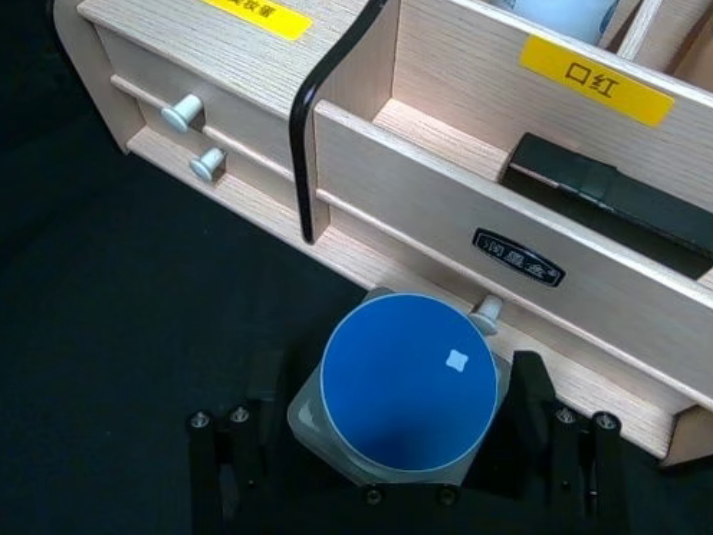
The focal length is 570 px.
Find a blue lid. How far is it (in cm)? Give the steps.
Pixel: (408, 370)
Edge pixels: (321, 382), (496, 382)
Apparent size = 496 - 321 = 175 px
Actual size ~ 5.2 cm
Depth = focal length * actual size / apparent size = 570 * 5.2 / 175 = 16.9 cm
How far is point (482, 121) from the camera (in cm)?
22.4
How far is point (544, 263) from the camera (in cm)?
17.2
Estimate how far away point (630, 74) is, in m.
0.175
